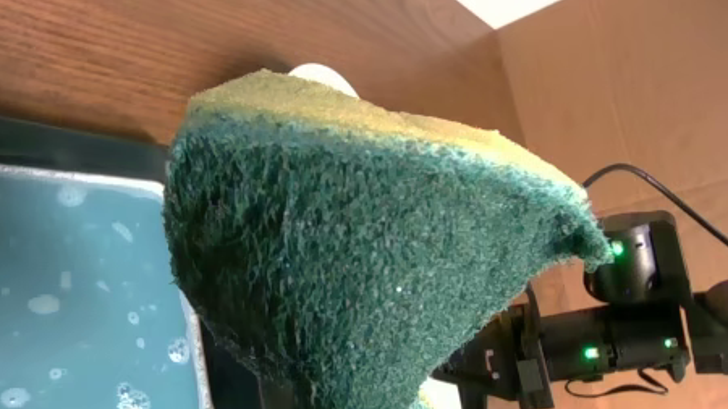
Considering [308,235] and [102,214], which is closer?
[308,235]

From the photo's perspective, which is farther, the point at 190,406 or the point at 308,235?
the point at 190,406

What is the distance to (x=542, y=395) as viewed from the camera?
413 mm

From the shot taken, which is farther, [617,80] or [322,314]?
[617,80]

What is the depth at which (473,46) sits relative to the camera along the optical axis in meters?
0.948

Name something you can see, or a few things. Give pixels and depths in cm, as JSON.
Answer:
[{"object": "sponge", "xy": [363, 256], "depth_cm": 7.4}]

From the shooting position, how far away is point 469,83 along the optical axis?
2.861ft

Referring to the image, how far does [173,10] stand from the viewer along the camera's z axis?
350 millimetres

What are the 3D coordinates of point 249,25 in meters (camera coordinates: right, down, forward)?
(-0.089, -0.139, 0.416)

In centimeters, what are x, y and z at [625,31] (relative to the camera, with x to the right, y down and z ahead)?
(45.8, -30.2, 95.1)

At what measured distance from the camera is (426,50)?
747 mm

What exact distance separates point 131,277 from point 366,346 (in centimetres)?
22.2

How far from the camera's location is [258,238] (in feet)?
0.245

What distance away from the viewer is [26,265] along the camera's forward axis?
22.2 centimetres

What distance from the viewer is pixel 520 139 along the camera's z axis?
1.020 metres

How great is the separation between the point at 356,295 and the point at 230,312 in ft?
0.065

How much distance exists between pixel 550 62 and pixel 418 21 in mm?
389

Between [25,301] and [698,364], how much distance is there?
437 mm
